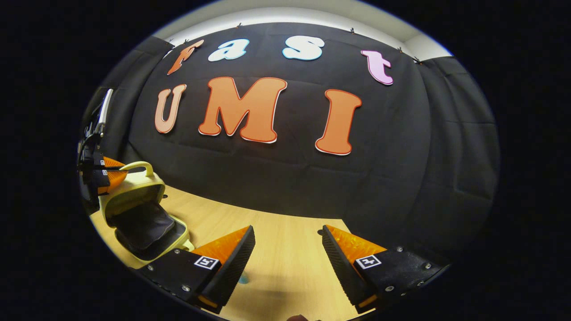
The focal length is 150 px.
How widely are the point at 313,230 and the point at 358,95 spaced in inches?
26.69

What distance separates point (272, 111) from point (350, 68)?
1.382ft

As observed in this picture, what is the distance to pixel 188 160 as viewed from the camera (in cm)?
57.8

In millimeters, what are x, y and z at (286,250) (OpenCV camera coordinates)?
(-6, 336, 414)

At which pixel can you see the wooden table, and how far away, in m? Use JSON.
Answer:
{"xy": [276, 227], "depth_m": 0.550}

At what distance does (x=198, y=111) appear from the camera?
51.2 cm

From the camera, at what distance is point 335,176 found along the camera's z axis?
0.583 meters

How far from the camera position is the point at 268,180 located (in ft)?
1.962

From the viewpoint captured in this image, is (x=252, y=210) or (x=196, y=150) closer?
(x=196, y=150)

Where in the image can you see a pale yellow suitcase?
(142,214)

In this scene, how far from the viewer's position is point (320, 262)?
0.362m

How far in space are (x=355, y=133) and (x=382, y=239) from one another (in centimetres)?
78.9

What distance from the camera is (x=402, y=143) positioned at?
52.0cm

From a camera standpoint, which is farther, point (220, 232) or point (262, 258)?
point (220, 232)

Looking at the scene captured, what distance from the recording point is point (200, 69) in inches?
18.54

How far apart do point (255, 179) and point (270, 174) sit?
0.070 meters

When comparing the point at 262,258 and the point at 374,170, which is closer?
the point at 262,258

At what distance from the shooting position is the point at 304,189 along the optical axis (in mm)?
607

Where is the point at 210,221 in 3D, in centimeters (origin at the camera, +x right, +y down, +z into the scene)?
(-31.9, 26.5, 48.5)
